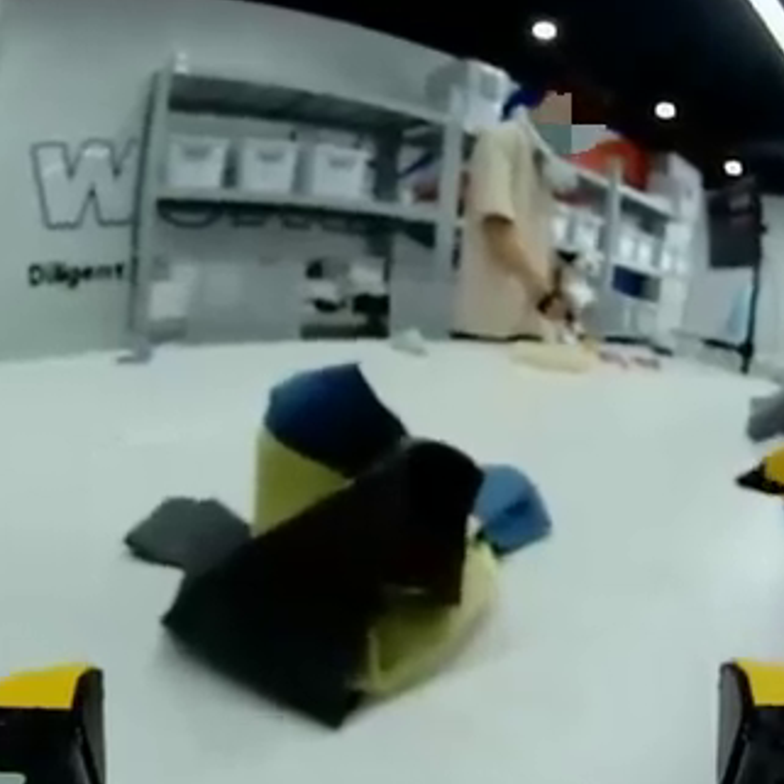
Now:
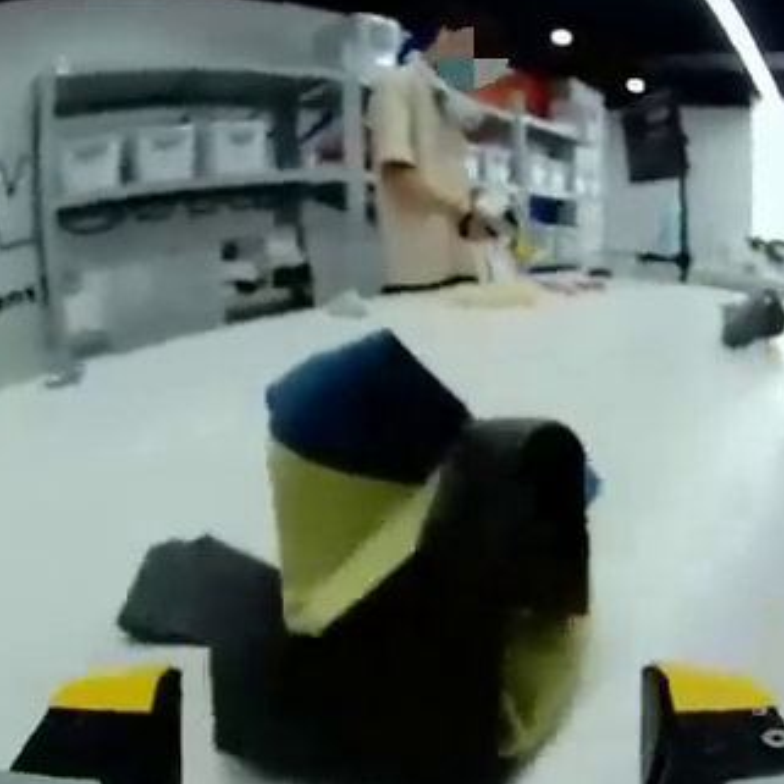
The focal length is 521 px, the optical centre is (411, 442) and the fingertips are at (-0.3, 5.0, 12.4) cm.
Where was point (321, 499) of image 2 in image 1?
[290, 473]
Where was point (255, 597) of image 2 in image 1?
[228, 543]
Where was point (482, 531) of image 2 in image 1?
[372, 520]
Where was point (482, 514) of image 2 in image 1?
[372, 506]
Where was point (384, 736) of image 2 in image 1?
[281, 647]
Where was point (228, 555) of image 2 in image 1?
[222, 514]
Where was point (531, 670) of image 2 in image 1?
[400, 636]
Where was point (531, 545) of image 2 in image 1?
[412, 540]
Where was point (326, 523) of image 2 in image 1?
[288, 497]
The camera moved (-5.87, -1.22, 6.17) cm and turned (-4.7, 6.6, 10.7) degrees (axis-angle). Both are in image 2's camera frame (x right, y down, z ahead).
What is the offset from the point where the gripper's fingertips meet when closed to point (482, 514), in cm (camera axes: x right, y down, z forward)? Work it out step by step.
Same point in image 1: (372, 506)
Lens distortion: small
Without the rotation = (372, 506) rotated by (4.7, -6.6, -10.7) degrees = (320, 476)
Parallax in x = 320 - 482 = -162 px
Pixels from centre = 320 - 411 = -91 px
Depth = (focal length * move right - pixels from centre * move ahead) / parallax = (521 * (-5.87) - (-91) * 6.17) / (-162) = (-3058.27 - (-561.47)) / (-162) = -2496.8 / (-162) = 15.4 cm
Right of the camera = (x - centre x) * depth / focal length = (482 - 411) * 15.4 / 521 = 2.1 cm
Down from the camera = (y - centre y) * depth / focal length = (514 - 442) * 15.4 / 521 = 2.1 cm
Offset = (right, down, depth) - fingertips = (2.1, 2.1, 15.4) - (-0.3, 5.0, 12.4) = (2.4, -2.9, 3.0) cm
Between the fingers? no
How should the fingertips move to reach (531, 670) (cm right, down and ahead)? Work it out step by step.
Same point in image 1: (400, 636)
Lens distortion: noticeable, but triangulation still works here
Without the rotation = (400, 636) rotated by (4.7, -6.6, -10.7) degrees = (373, 594)
Parallax in x = 373 - 531 = -158 px
Pixels from centre = 373 - 411 = -38 px
Depth = (focal length * move right - pixels from centre * move ahead) / parallax = (521 * (-5.87) - (-38) * 6.17) / (-158) = (-3058.27 - (-234.46)) / (-158) = -2823.81 / (-158) = 17.9 cm
Right of the camera ≈ 4.5 cm
Down from the camera ≈ 8.6 cm
Offset = (right, down, depth) - fingertips = (4.5, 8.6, 17.9) - (-0.3, 5.0, 12.4) = (4.8, 3.6, 5.5) cm
Between the fingers? no
